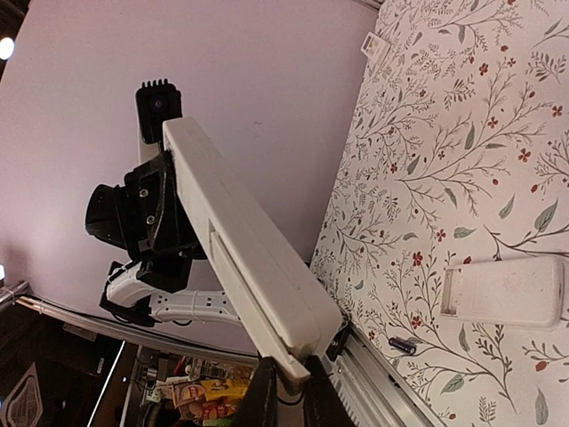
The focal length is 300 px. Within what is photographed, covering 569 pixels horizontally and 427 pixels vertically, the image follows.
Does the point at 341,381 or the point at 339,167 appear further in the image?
the point at 339,167

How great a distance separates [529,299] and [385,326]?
220 millimetres

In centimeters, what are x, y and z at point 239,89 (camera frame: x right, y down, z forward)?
(-10.7, -28.2, 65.7)

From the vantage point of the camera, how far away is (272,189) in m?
0.708

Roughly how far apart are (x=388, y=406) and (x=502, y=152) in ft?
1.030

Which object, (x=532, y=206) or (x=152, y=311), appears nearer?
(x=532, y=206)

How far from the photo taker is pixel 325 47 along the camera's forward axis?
684 mm

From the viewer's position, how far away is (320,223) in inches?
29.33

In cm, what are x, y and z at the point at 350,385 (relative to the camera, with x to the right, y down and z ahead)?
(9.4, 25.3, 38.7)

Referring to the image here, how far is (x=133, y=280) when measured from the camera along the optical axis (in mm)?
391

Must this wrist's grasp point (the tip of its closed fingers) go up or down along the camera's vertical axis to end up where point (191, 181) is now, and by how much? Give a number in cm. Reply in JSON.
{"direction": "up", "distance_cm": 6.5}

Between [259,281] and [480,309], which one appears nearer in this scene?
[259,281]

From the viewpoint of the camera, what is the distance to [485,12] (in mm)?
279

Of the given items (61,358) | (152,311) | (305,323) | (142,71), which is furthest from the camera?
(61,358)

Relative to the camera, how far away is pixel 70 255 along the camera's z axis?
622 mm

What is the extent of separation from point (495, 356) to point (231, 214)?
9.91 inches

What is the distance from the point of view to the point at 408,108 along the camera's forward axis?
1.443ft

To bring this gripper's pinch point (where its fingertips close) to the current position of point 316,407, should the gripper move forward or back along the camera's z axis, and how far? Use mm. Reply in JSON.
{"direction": "back", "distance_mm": 30}

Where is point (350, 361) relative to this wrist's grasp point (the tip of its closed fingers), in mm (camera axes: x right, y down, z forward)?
(97, 175, 324)

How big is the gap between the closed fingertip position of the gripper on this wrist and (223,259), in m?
0.046

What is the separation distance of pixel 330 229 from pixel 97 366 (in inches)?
30.56

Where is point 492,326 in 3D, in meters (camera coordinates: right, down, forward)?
(0.183, 0.101, 0.213)

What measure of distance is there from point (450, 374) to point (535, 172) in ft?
0.676

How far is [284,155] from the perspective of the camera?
70.1cm

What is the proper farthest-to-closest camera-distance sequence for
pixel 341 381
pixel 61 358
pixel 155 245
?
pixel 61 358
pixel 341 381
pixel 155 245

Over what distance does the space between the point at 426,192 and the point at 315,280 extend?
1.055ft

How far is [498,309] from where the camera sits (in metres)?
0.198
